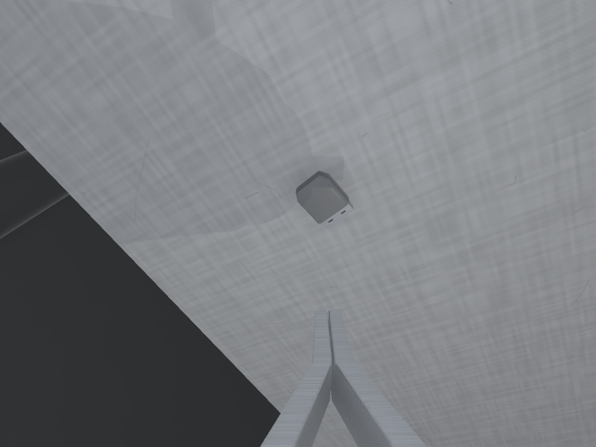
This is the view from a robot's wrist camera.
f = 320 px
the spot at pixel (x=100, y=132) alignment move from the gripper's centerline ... left by 15 cm; up by 4 cm
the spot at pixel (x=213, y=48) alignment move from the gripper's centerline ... left by 6 cm; up by 9 cm
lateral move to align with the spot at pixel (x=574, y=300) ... right by 23 cm
